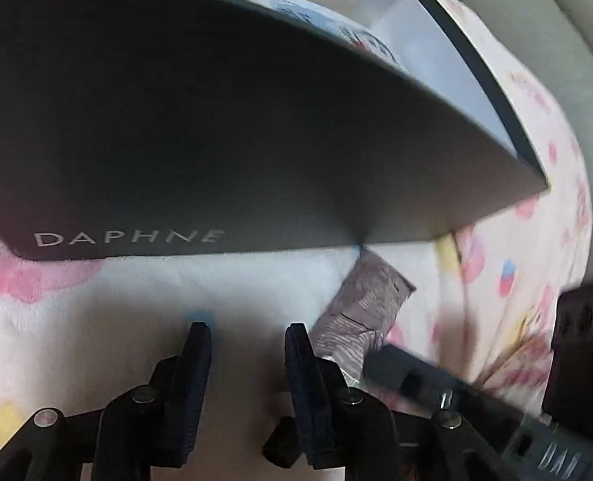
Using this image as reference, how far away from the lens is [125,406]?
0.067 metres

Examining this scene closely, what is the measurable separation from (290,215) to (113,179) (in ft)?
0.225

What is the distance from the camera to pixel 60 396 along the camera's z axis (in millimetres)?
92

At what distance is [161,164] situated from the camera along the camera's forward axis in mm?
73

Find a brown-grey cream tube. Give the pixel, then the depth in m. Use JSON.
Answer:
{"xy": [366, 313], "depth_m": 0.170}

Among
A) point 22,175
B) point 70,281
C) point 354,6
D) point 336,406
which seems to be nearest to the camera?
point 22,175

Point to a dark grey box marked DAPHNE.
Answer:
(194, 131)

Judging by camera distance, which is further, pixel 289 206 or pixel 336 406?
pixel 289 206

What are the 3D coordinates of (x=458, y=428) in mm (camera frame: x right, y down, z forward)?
(45, 48, 70)

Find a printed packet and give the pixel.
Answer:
(317, 21)

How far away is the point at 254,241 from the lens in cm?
14.5

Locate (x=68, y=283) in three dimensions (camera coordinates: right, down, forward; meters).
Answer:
(-0.089, 0.017, 0.107)

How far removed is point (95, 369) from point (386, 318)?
0.143 m

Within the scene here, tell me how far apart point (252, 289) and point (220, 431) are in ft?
0.227

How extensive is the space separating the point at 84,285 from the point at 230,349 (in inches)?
2.77

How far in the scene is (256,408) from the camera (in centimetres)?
14.0

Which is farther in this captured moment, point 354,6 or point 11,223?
point 354,6

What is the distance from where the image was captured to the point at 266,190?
0.102 meters

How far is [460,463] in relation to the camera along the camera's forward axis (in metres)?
0.059

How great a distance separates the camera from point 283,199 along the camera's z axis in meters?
0.111
